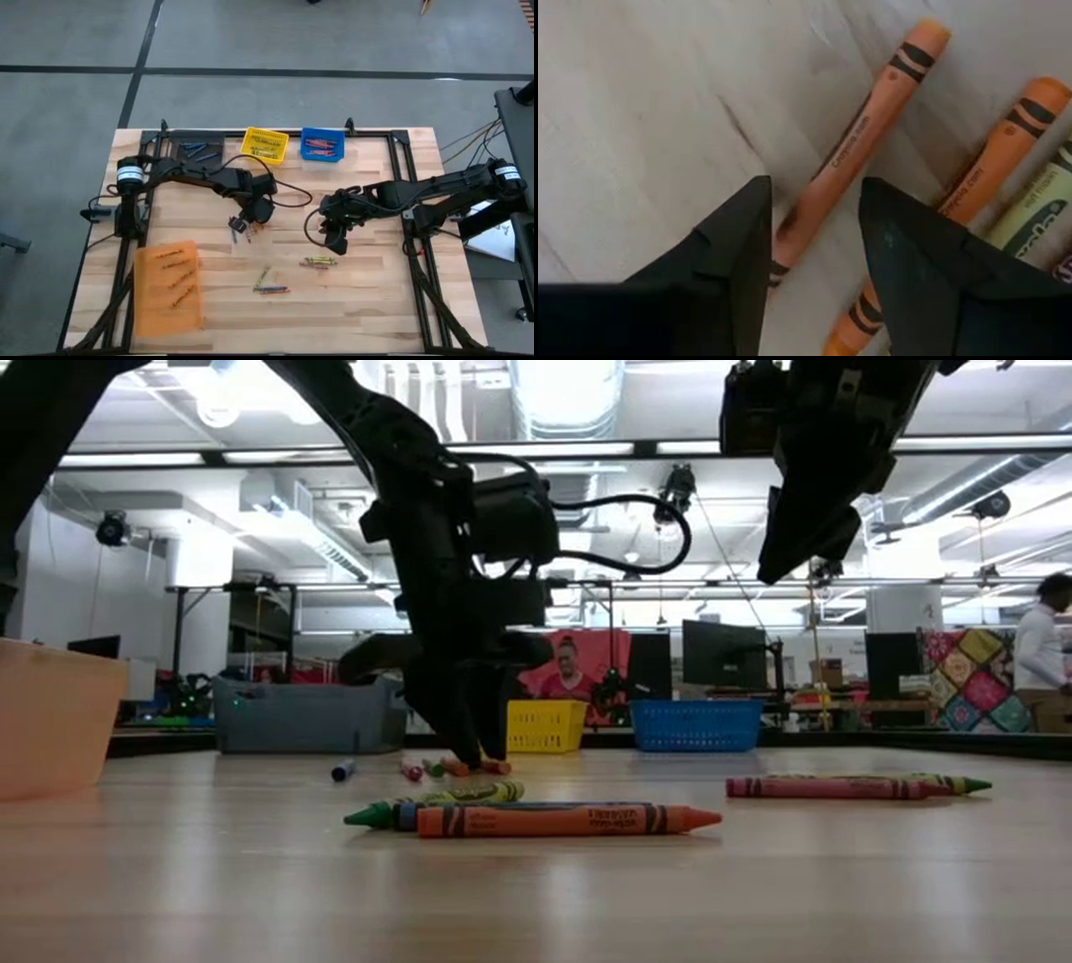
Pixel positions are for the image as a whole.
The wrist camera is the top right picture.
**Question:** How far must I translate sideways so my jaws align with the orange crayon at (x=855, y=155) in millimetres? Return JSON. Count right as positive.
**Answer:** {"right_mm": 8}

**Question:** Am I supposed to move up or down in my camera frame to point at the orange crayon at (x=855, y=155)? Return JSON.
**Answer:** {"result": "up"}

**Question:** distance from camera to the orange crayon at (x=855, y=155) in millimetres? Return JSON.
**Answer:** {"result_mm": 101}

